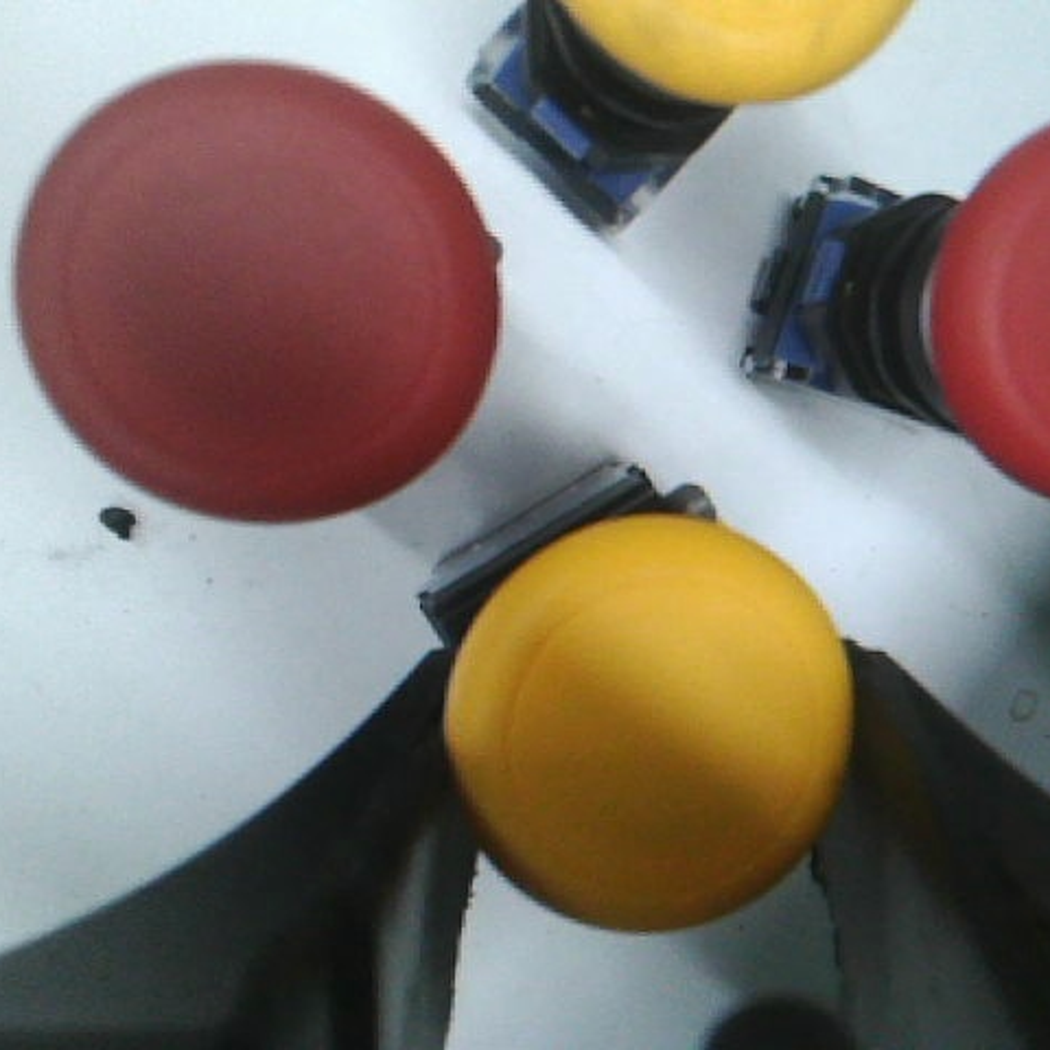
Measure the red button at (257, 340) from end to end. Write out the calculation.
Physical size ≈ 3.8 cm
Endpoints: (257, 62), (257, 521)
Size in the image = 521 − 62 = 459 px
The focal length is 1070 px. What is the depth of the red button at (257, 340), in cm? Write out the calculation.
Distance = focal length × physical size ÷ size in the image = 1070 × 3.8 ÷ 459 = 8.9 cm
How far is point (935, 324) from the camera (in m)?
0.104
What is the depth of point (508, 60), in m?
0.143
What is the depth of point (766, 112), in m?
0.174
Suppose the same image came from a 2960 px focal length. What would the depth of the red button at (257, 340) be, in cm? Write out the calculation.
Distance = focal length × physical size ÷ size in the image = 2960 × 3.8 ÷ 459 = 24.5 cm
